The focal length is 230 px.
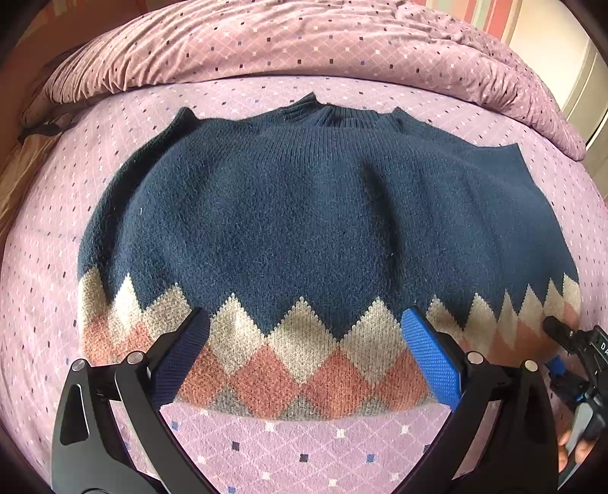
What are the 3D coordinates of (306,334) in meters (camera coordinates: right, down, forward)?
(0.001, 0.055, 0.136)

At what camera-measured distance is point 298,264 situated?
0.501 ft

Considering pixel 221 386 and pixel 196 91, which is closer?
pixel 221 386

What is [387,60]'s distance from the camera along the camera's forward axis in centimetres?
29.5

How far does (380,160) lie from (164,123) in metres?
0.321

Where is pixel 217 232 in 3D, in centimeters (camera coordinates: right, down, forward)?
(-6.3, -0.8, 16.5)

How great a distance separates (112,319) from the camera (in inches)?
5.04

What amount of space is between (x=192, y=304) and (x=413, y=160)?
0.217 metres

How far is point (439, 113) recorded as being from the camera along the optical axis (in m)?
0.301

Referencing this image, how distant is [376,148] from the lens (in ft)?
0.644

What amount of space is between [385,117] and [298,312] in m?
0.254

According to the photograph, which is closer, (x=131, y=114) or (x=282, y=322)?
(x=282, y=322)

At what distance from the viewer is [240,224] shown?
0.554ft

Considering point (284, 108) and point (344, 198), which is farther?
point (284, 108)

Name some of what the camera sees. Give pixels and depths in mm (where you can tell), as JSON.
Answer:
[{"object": "bed", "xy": [265, 448]}, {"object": "rumpled duvet", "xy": [304, 41], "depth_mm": 286}, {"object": "sweater", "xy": [304, 212], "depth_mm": 170}]

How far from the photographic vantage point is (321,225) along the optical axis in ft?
0.536

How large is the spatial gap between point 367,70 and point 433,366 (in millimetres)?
432

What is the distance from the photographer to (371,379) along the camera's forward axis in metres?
0.123
